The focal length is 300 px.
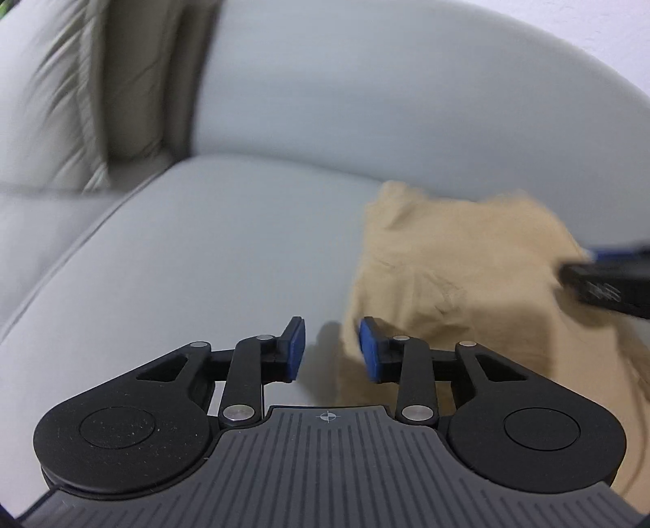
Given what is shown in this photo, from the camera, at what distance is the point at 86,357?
0.163 meters

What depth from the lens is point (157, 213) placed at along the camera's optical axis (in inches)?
11.24

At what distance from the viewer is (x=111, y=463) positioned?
0.036 metres

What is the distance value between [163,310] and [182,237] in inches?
3.33

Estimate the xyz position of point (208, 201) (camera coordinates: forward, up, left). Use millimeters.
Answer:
(301, 61, 132)

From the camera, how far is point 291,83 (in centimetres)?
35.7

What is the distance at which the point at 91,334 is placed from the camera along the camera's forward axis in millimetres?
177

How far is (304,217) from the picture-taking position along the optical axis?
288mm

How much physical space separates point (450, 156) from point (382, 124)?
9.3 centimetres

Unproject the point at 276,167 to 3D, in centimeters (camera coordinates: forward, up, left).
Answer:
(35.8, 11.2, 6.7)

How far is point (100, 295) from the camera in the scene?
8.02 inches

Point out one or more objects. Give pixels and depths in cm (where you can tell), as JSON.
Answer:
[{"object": "backrest", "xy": [365, 89], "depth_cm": 33.6}, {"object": "grey sofa seat", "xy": [202, 252], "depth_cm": 24.9}, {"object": "tan garment", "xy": [459, 264]}, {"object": "creased beige cushion", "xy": [61, 101]}]

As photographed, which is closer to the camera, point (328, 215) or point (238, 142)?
point (328, 215)

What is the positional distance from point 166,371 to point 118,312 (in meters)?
0.168

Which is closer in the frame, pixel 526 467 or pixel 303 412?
pixel 526 467

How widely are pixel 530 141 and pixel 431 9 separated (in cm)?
21.0

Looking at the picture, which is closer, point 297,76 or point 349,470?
point 349,470

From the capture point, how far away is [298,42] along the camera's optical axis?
332 mm
